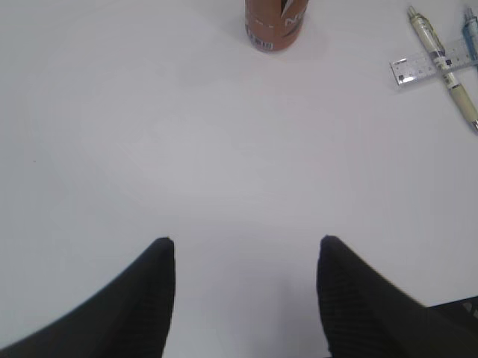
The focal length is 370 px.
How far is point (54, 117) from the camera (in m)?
0.381
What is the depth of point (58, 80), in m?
0.386
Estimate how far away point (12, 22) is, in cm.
39.5
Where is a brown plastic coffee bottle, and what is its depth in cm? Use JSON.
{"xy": [274, 22], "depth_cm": 32.0}
